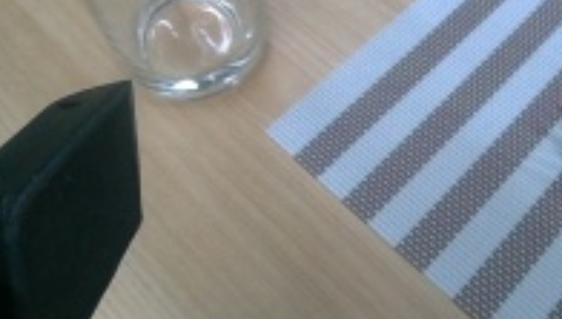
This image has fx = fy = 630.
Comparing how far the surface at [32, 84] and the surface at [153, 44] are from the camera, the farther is the surface at [32, 84].
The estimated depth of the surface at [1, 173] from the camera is 7.3 cm.
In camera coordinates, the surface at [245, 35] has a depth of 21.1 cm.
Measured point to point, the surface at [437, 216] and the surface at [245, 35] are 8.7 cm apart.
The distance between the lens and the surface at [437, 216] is 20.0 cm.
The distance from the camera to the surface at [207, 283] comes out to 19.8 cm.
